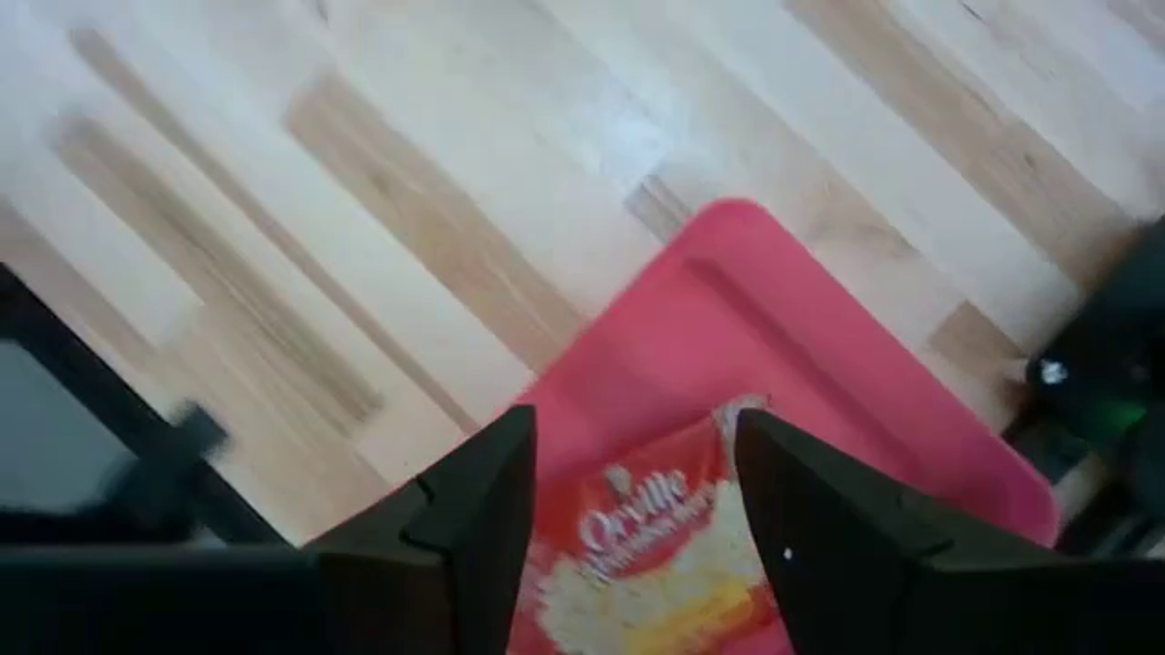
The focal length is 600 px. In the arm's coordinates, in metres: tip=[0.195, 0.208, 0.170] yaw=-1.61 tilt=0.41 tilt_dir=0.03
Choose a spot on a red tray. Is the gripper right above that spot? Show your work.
Red tray: pixel (765, 312)
Spot straight below the gripper: (616, 386)
Error right in the picture ≈ 0.073 m
Error up in the picture ≈ 0.037 m
Picture right, in the arm's axes = (cos(yaw), sin(yaw)) = (cos(-1.61), sin(-1.61)) = (-0.039, -0.999)
Picture up, in the arm's axes = (-sin(yaw), cos(yaw)) = (0.999, -0.039)
Move = error right × picture right + error up × picture up = 0.073 × (-0.039, -0.999) + 0.037 × (0.999, -0.039) = (0.034, -0.074) m
Goal = tip + move = (0.195, 0.208) + (0.034, -0.074) = (0.229, 0.134) m
Length of the move = √(0.034² + (-0.074)²) = 0.081 m
Lined up (within 0.02 m)? 0.081 ≥ 0.02, so no
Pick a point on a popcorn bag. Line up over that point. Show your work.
Popcorn bag: pixel (658, 544)
Spot straight below the gripper: (616, 386)
Error right in the picture ≈ 0.018 m
Error up in the picture ≈ -0.066 m
Picture right, in the arm's axes = (cos(yaw), sin(yaw)) = (cos(-1.61), sin(-1.61)) = (-0.039, -0.999)
Picture up, in the arm's axes = (-sin(yaw), cos(yaw)) = (0.999, -0.039)
Move = error right × picture right + error up × picture up = 0.018 × (-0.039, -0.999) + (-0.066) × (0.999, -0.039) = (-0.067, -0.015) m
Goal = tip + move = (0.195, 0.208) + (-0.067, -0.015) = (0.128, 0.193) m
Length of the move = √((-0.067)² + (-0.015)²) = 0.069 m
Lined up before the move (within 0.02 m)? 0.069 ≥ 0.02, so no
